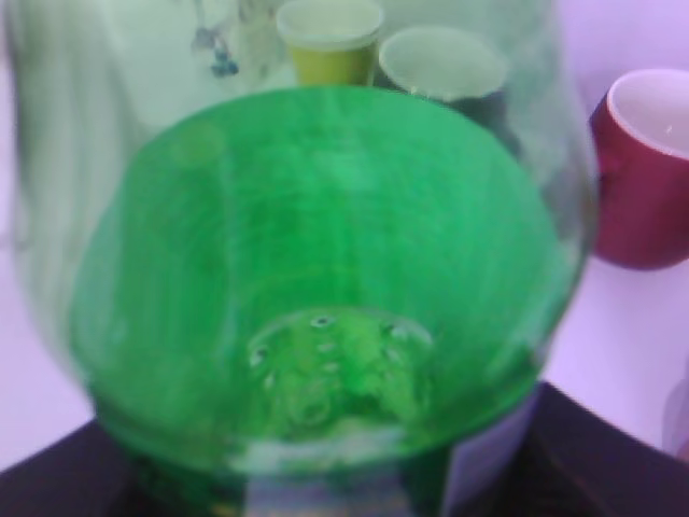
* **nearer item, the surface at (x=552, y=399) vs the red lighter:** Can't see any red lighter.
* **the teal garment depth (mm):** Teal garment not found.
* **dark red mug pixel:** (x=647, y=168)
